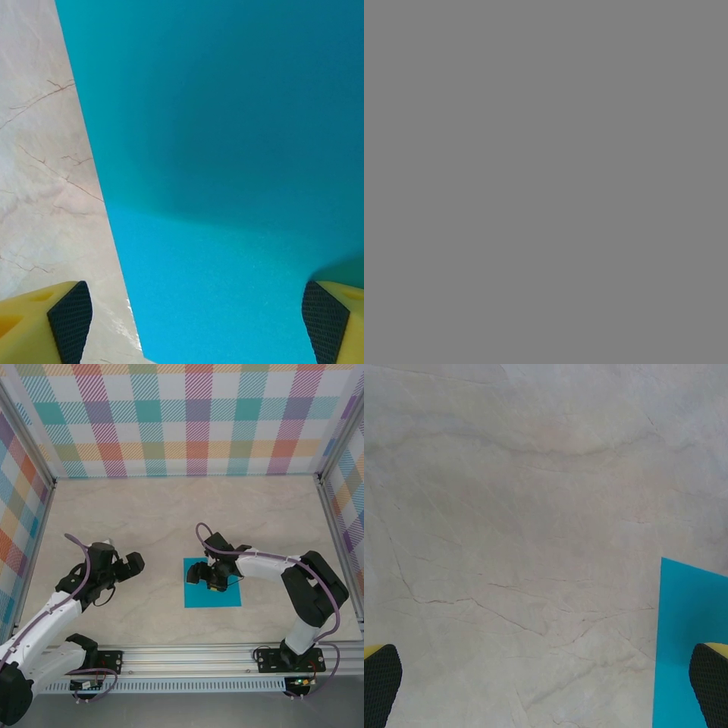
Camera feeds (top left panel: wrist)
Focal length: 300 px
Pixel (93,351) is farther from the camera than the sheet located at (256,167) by 0.105m.
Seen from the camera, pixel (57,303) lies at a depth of 0.075m.
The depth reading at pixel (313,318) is 0.085m.
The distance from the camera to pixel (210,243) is 0.103m.
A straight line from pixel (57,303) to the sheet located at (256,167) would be 0.063m long.
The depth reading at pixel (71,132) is 0.118m.
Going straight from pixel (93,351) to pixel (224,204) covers 0.154m.
